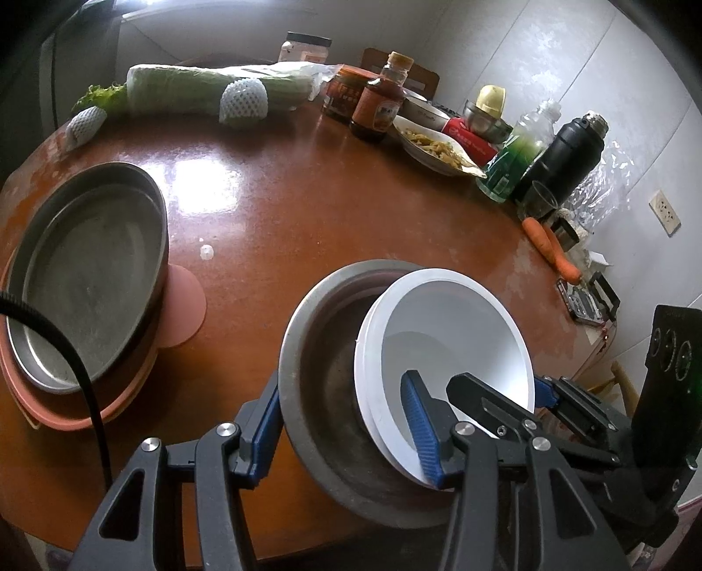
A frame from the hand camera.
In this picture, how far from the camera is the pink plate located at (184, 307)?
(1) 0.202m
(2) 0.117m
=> 2
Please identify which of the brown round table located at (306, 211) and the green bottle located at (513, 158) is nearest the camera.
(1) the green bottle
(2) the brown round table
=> 2
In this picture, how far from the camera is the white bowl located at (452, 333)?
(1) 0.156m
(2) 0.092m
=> 1
